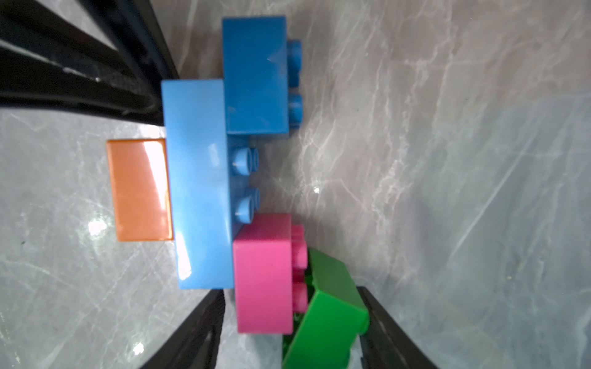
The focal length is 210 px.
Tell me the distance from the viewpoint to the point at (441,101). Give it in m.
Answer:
0.093m
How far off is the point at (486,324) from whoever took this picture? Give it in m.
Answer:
0.105m
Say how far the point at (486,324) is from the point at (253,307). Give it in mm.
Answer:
121mm
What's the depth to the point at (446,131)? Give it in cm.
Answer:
9.4cm
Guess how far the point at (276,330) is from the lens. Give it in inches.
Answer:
2.8in
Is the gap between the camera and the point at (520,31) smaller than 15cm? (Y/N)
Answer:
Y
